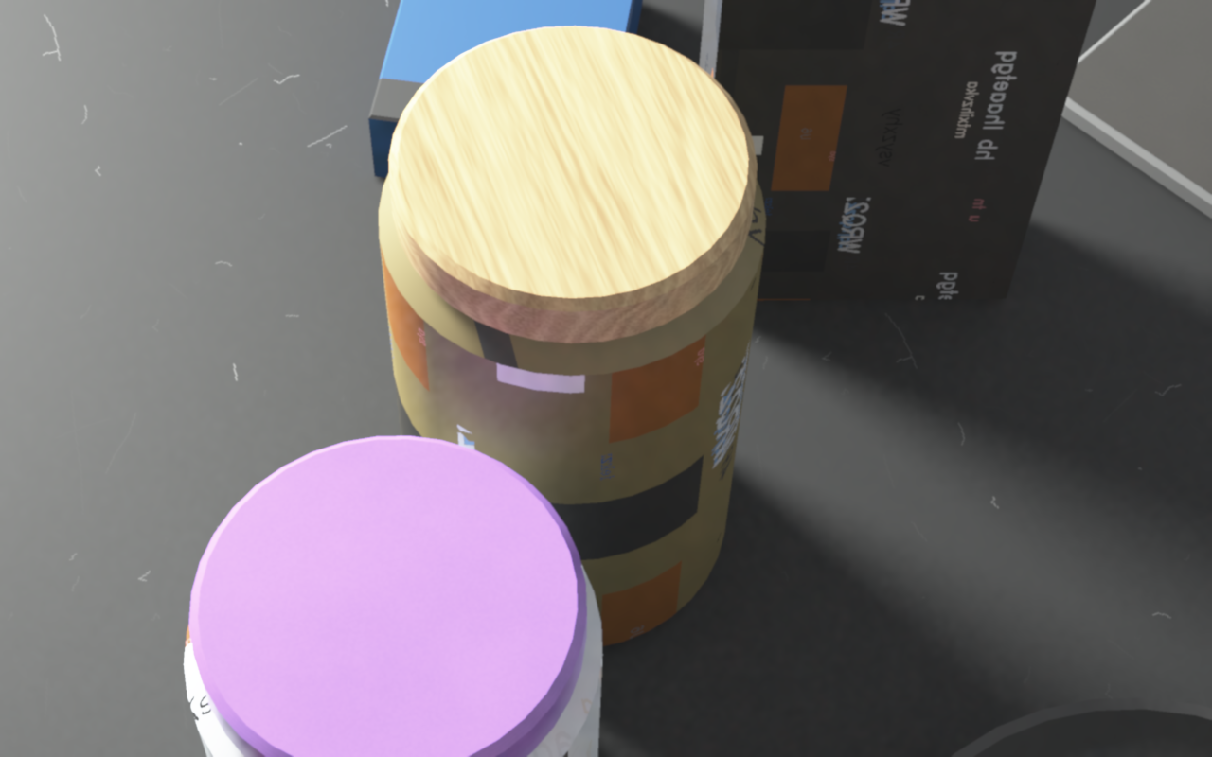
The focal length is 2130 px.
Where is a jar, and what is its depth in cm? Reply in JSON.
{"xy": [582, 292], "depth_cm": 42.8}
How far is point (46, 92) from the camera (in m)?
0.65
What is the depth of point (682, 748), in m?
0.54
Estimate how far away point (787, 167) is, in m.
0.56
